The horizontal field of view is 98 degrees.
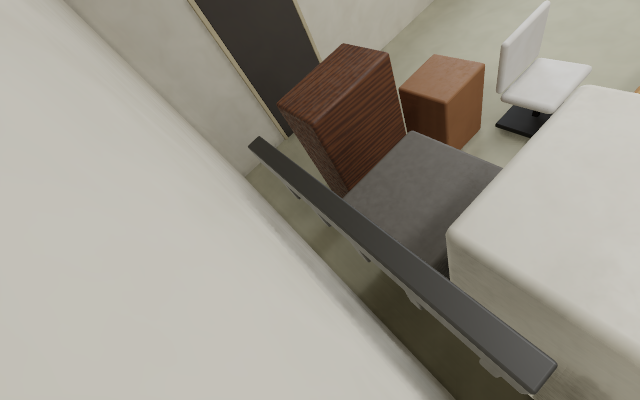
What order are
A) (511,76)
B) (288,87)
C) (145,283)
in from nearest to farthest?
(145,283), (511,76), (288,87)

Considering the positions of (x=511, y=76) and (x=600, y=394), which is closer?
(x=600, y=394)

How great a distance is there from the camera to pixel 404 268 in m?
0.814

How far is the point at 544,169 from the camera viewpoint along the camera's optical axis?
35.63 inches

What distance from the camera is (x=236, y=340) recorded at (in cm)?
18.8

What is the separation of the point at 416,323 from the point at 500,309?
1670 mm

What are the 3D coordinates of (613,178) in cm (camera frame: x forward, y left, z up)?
(81.5, -85.9, 6.3)

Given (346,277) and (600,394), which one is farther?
(346,277)

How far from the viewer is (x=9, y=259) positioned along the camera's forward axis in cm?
10.3

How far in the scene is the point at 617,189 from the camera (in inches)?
31.36

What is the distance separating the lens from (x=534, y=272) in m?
0.770

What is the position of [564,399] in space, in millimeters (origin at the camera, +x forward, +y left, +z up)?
(1334, -1171, -956)

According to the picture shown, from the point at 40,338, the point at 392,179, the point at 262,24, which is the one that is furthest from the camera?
the point at 262,24

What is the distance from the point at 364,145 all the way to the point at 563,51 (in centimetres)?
305.0

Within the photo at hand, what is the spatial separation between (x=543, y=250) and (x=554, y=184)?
23.0 cm

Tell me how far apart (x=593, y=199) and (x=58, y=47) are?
1.338 meters

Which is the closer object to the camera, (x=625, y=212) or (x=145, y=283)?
(x=145, y=283)

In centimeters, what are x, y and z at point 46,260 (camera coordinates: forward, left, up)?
(11.6, 11.4, -2.5)

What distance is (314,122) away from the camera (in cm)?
217.9

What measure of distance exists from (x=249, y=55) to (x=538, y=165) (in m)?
3.713

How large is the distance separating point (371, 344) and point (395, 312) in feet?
7.004

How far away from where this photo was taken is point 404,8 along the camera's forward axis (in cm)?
490.7

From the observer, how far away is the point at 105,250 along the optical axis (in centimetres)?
15.2
